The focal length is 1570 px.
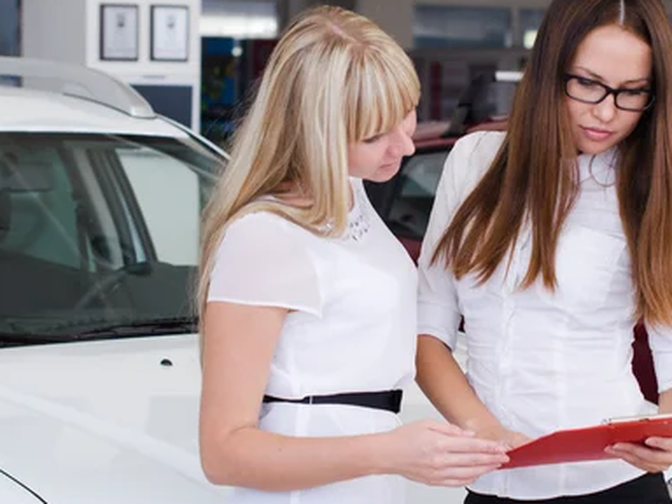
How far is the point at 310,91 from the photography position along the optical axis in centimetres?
202

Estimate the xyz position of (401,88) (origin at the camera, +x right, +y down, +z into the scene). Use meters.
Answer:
(0.09, -0.21, 2.04)

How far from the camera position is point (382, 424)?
2064mm

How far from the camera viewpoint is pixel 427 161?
554 cm

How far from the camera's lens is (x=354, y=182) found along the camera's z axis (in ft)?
7.17

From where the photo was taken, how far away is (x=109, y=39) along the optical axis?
32.1 feet

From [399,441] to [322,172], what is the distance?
0.36 meters

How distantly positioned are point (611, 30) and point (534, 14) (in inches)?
812

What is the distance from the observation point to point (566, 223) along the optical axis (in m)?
2.34

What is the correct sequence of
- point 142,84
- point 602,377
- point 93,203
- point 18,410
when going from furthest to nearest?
point 142,84 → point 93,203 → point 18,410 → point 602,377

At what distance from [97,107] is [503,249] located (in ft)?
7.04

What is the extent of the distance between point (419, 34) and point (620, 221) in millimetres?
19635

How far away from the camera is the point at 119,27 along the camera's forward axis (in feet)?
32.2

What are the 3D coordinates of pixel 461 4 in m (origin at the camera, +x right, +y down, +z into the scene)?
(1.73, -3.43, 21.66)

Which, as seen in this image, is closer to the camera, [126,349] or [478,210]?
[478,210]

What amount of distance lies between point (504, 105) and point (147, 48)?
4183mm

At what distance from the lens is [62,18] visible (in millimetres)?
10105

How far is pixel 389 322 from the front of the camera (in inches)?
81.8

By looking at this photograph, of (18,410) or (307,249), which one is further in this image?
(18,410)

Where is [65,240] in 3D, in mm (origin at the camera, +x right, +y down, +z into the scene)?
(-670, -28, 3923)

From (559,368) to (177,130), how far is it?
2081 millimetres

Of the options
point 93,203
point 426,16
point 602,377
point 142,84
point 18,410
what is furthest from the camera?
point 426,16

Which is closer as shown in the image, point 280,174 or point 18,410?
point 280,174
